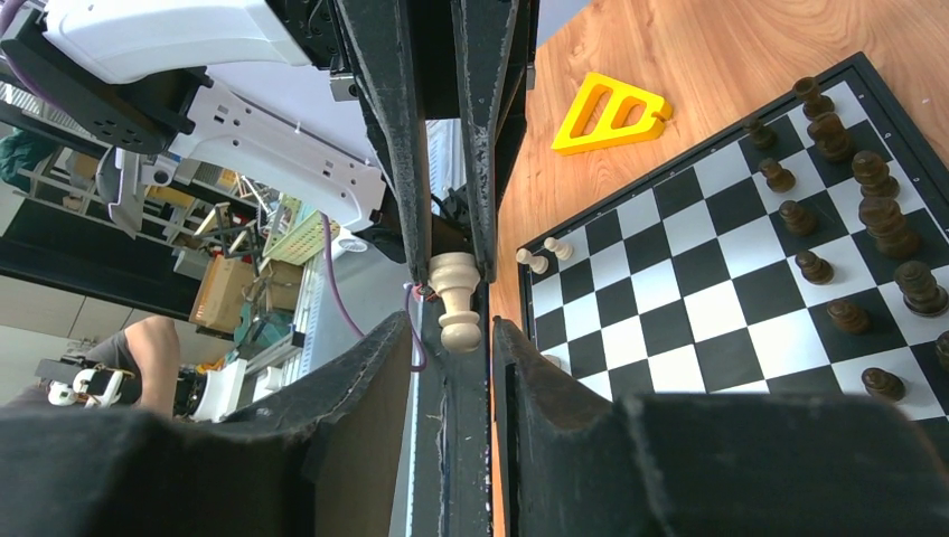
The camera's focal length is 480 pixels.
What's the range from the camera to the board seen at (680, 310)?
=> Its depth is about 0.350 m.
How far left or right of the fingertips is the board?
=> Looks like 0.160 m right.
